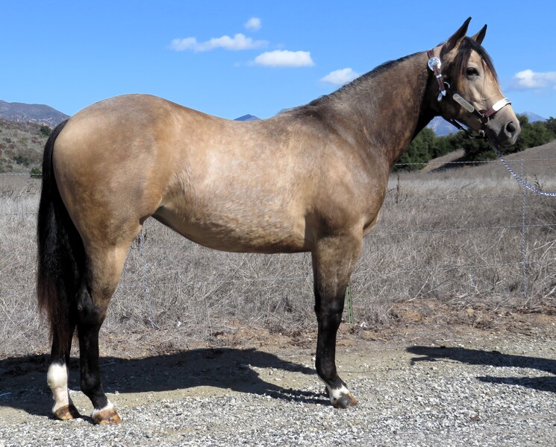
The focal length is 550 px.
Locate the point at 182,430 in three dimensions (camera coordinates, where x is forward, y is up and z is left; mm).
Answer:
(3590, -1363, 626)

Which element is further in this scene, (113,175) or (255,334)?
(255,334)

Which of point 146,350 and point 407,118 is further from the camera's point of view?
point 146,350

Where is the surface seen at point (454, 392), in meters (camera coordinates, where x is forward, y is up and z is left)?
(4.21, -1.31, -1.36)

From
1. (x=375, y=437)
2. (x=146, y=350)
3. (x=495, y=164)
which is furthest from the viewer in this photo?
(x=495, y=164)

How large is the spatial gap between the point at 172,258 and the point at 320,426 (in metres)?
4.00

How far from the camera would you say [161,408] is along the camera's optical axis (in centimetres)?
400

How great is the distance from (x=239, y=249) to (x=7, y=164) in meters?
26.1

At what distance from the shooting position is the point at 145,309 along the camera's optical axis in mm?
6121

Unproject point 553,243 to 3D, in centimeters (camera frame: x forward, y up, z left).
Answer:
(769, -28, -387)

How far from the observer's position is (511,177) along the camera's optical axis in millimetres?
18672

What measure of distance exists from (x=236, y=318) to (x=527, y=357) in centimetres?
300

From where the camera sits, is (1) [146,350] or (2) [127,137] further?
(1) [146,350]

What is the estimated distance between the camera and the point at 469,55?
397 centimetres

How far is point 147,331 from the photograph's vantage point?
5.82 metres

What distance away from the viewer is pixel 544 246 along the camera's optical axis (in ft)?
24.6

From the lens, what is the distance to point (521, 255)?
7723mm

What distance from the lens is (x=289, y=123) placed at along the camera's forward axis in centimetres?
406

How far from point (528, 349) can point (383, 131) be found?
2840mm

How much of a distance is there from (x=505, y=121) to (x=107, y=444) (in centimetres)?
345

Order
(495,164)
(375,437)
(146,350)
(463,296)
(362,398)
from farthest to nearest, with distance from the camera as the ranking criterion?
1. (495,164)
2. (463,296)
3. (146,350)
4. (362,398)
5. (375,437)

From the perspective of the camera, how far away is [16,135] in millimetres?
36188

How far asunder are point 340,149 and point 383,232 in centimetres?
522
